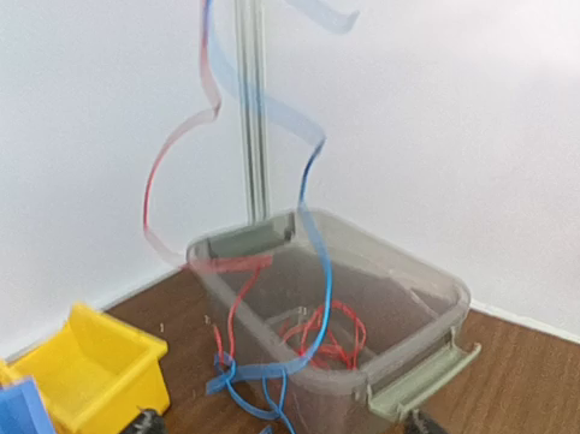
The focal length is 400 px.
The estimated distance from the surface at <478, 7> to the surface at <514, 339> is 40 cm.
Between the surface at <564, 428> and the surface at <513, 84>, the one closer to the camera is the surface at <564, 428>.
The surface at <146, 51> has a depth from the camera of 51 cm.
